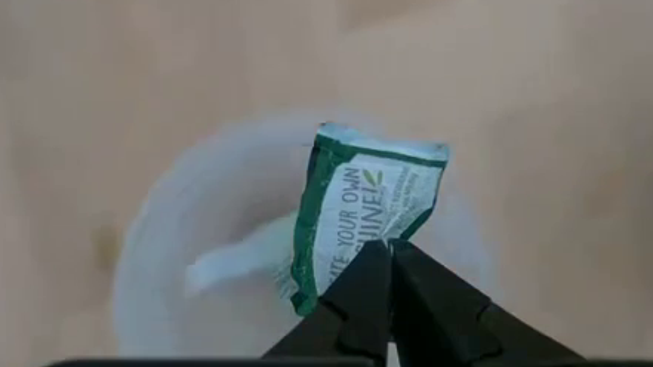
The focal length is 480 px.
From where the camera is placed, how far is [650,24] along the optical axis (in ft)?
0.665

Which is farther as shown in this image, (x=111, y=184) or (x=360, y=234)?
(x=111, y=184)

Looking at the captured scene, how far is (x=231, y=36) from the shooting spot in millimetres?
192

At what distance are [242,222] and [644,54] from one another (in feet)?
0.614

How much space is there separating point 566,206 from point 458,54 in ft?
0.260

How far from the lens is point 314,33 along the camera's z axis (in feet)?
0.637

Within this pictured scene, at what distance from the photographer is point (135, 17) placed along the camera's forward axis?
19.0 cm

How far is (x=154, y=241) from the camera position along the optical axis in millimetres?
189

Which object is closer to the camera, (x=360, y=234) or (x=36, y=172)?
(x=360, y=234)

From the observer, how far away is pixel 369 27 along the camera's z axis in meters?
0.195

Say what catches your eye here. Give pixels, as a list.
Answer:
- clear cup (182,213)

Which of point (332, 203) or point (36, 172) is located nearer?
point (332, 203)

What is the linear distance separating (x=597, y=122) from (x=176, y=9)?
0.595 feet

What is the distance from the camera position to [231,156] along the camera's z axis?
19.2 cm

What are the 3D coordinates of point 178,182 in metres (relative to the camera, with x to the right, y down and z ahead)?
(-0.058, 0.000, 0.190)

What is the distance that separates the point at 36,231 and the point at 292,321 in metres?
0.105

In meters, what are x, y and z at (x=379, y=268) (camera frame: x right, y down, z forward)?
(0.010, 0.016, 0.089)

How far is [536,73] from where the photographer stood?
0.199 metres
